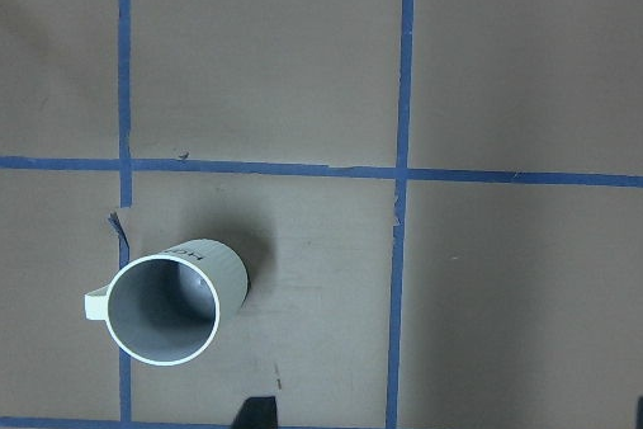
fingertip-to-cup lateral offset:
224 mm to the left
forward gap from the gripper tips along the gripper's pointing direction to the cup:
347 mm
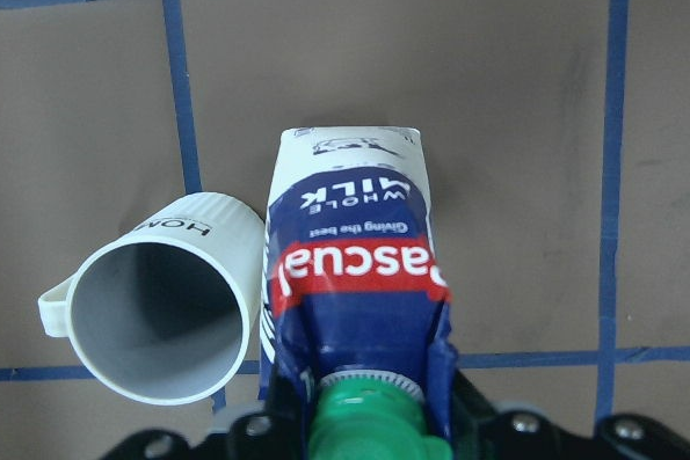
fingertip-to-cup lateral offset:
107 mm to the left
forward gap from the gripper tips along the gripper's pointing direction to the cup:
149 mm
